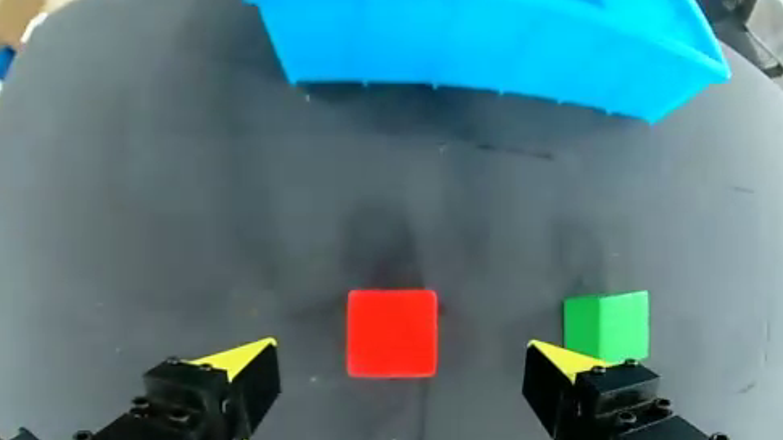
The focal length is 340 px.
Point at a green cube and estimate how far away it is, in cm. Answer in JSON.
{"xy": [606, 326], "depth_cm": 11.3}
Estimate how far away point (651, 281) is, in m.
0.148
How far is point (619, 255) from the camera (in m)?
0.149
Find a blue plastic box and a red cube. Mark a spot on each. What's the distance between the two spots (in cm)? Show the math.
Blue plastic box: at (406, 10), depth ≈ 10.7 cm
Red cube: at (392, 324), depth ≈ 10.9 cm
Gap across the image ≈ 11.1 cm
Depth gap = 10.9 - 10.7 = 0.2 cm
Distance = sqrt(gap across the image^2 + depth gap^2) = sqrt(11.1^2 + 0.2^2) = 11.1 cm
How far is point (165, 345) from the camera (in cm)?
12.3
